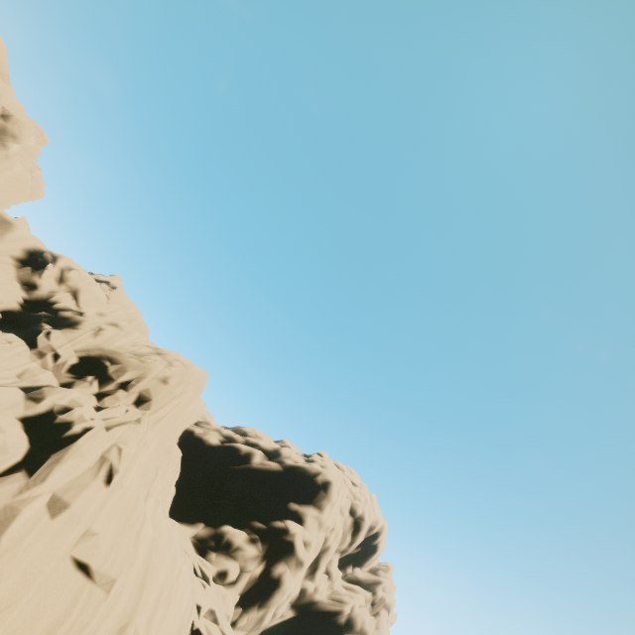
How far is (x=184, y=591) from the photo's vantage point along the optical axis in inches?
554

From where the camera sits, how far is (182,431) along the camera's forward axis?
29.5 meters

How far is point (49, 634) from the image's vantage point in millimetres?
8898

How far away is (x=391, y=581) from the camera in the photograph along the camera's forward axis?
3512cm

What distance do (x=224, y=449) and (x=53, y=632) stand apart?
21.4 meters

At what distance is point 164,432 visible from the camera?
21.6 m

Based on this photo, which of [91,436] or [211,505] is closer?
[91,436]

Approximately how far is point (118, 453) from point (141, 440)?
2779 mm

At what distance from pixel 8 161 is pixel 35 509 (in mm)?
27360

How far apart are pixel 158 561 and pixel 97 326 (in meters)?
16.8

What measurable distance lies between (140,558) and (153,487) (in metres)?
4.47

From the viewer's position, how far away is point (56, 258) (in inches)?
1109

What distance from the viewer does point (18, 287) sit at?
2417 cm

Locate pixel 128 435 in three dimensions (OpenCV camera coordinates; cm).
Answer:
(-904, 562, 1518)

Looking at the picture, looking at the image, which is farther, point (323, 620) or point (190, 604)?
point (323, 620)

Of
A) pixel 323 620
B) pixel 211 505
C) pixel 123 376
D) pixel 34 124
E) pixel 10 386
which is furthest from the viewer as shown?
pixel 34 124

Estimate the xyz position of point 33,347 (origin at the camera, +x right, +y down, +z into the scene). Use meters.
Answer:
(-16.69, 1.78, 18.64)

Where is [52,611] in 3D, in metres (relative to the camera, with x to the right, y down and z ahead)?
(-7.54, 8.35, 9.02)

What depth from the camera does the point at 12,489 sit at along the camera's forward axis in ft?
32.9

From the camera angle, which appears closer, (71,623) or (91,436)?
(71,623)

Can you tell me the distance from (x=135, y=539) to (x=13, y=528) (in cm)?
449

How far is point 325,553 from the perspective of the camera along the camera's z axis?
30.1m

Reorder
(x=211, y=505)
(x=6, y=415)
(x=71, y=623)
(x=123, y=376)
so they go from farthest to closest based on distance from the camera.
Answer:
(x=211, y=505) → (x=123, y=376) → (x=6, y=415) → (x=71, y=623)
